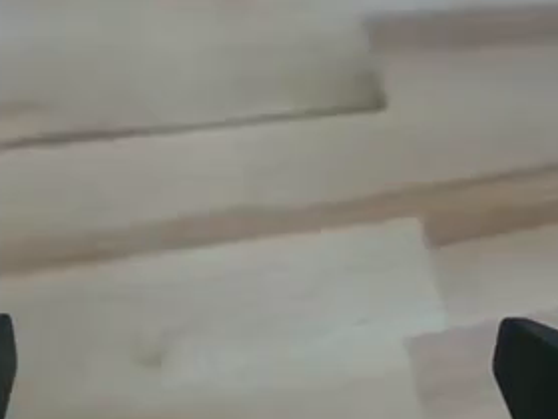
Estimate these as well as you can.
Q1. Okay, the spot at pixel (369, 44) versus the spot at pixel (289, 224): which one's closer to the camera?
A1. Of the spot at pixel (369, 44) and the spot at pixel (289, 224), the shallower in depth is the spot at pixel (289, 224).

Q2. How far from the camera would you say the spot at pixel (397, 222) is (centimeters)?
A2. The spot at pixel (397, 222) is at a depth of 25.1 cm.

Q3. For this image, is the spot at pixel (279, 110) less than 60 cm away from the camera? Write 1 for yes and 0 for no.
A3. 1

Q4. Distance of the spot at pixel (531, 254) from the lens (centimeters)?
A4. The camera sees the spot at pixel (531, 254) at a depth of 26.6 cm.

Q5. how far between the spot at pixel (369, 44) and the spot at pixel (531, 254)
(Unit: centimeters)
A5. A straight line from the spot at pixel (369, 44) to the spot at pixel (531, 254) would be 10.5 cm long.

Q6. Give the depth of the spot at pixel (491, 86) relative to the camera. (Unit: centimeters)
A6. The distance between the camera and the spot at pixel (491, 86) comes out to 28.6 cm.

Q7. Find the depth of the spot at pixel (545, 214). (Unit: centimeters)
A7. The depth of the spot at pixel (545, 214) is 27.4 cm.

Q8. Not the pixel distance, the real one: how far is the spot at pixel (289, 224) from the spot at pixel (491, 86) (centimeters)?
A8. In the real scene, the spot at pixel (289, 224) and the spot at pixel (491, 86) are separated by 11.3 cm, point to point.

